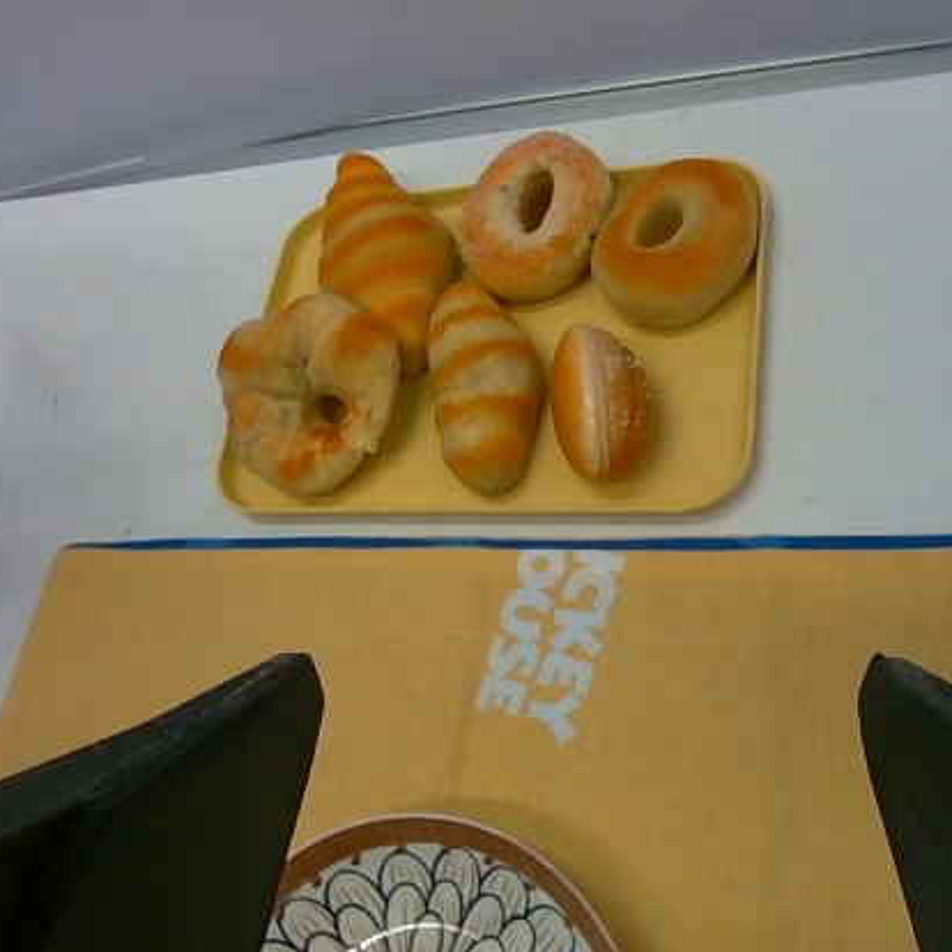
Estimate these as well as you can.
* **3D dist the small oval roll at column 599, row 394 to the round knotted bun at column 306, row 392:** 0.172 m
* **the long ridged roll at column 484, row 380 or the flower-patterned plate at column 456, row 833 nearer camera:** the flower-patterned plate
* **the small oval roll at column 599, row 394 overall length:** 0.074 m
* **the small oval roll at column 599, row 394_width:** 0.045 m
